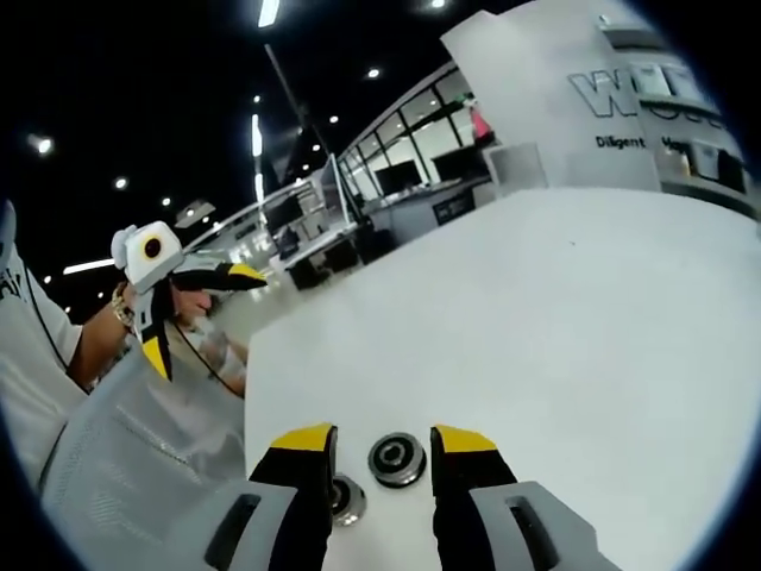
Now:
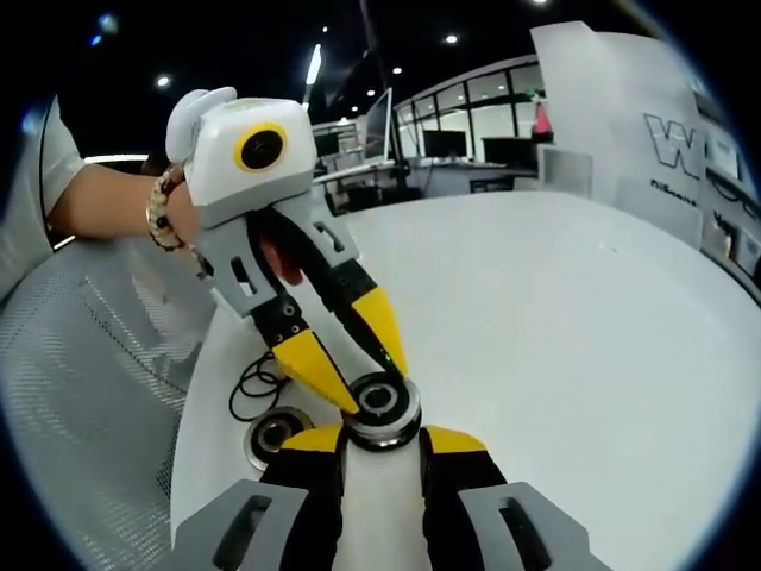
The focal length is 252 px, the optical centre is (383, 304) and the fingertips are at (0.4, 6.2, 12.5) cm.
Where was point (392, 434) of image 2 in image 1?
[408, 473]
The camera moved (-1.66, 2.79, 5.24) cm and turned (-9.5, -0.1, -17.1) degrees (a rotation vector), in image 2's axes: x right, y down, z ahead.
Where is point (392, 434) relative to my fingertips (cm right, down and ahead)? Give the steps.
In image 1: (408, 473)
Lens distortion: too large to triangulate
Depth by eye ~ 10.9 cm
Right of the camera ~ 0.4 cm
Down from the camera ~ 6.2 cm
Offset = (right, down, depth) - fingertips = (0.4, 6.2, 10.9) - (0.4, 6.2, 12.5) = (0.0, 0.0, -1.6) cm
Is that point where the fingertips would close? yes
